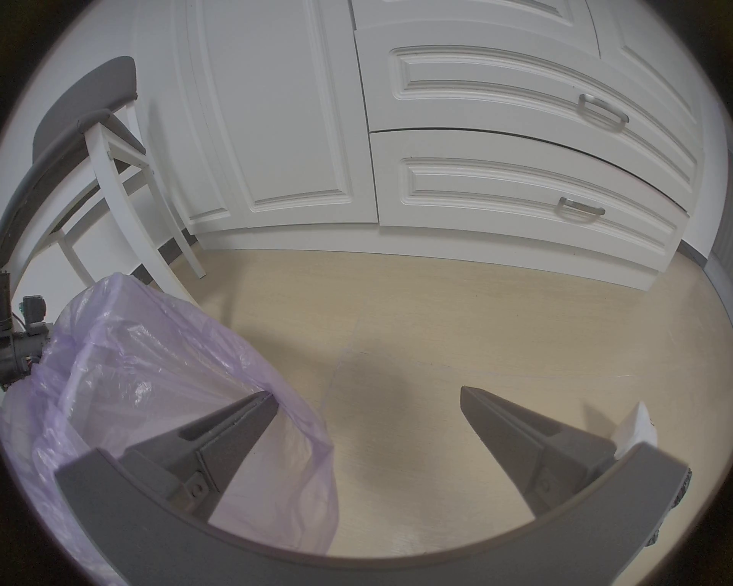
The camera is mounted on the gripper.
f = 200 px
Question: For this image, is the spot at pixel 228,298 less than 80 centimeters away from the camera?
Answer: yes

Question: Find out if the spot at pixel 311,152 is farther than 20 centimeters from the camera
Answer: yes

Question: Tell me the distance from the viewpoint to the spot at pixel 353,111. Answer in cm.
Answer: 26.0 centimeters

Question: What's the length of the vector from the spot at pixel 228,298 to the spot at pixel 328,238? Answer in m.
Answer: 0.295 meters

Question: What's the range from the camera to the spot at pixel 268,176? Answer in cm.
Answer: 38.7 centimeters

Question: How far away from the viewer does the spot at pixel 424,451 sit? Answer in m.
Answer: 0.185 meters

